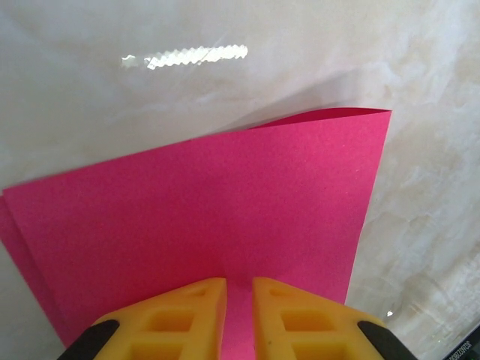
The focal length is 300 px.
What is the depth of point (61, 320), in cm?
6.9
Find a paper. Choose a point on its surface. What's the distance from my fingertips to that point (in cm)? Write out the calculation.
Where the fingertips would meet: pixel (237, 290), depth ≈ 9.4 cm
Paper: pixel (267, 200), depth ≈ 8.4 cm
Forward = object depth - fingertip depth = 8.4 - 9.4 = -1.0 cm
Right of the fingertips ≈ 0.8 cm
Down from the fingertips ≈ -2.9 cm
Total distance = sqrt(forward^2 + right^2 + down^2) = sqrt((-1.0)^2 + 0.8^2 + (-2.9)^2) = 3.2 cm
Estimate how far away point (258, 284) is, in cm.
8.2
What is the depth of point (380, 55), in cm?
8.8
